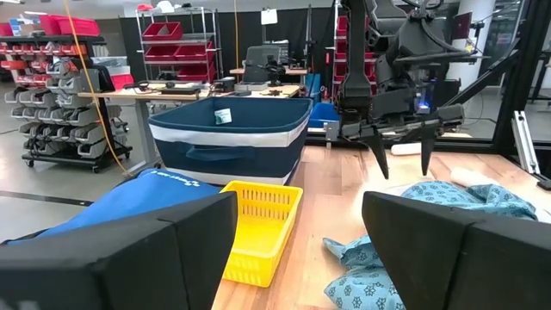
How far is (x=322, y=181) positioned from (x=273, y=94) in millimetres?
1598

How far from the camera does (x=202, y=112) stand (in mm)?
703

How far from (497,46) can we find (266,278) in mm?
4855

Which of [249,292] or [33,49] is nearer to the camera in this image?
[249,292]

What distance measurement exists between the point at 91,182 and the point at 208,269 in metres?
2.911

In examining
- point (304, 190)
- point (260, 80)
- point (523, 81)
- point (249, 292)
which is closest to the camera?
point (249, 292)

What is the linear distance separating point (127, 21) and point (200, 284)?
524.4 centimetres

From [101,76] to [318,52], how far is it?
2.756 metres

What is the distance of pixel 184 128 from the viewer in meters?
0.475

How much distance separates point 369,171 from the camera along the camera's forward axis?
1.976ft

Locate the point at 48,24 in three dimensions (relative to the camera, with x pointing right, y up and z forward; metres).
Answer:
(-1.886, 1.095, 2.272)

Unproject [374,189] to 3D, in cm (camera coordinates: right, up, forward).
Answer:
(18.3, -6.0, 52.8)

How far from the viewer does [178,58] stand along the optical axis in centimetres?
423.0

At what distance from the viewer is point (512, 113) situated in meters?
0.643

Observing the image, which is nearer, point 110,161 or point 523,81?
point 523,81

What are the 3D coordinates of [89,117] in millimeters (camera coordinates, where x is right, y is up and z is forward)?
(-1735, 368, 2540)

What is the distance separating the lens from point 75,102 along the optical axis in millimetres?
2407

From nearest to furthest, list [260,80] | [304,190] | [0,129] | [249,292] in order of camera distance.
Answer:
[249,292]
[304,190]
[260,80]
[0,129]

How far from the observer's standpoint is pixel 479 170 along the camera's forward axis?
600mm

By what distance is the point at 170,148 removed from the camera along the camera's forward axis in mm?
505

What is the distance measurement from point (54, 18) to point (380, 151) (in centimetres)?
290.4

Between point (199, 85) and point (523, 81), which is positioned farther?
point (199, 85)

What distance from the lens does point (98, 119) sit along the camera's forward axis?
2638 mm
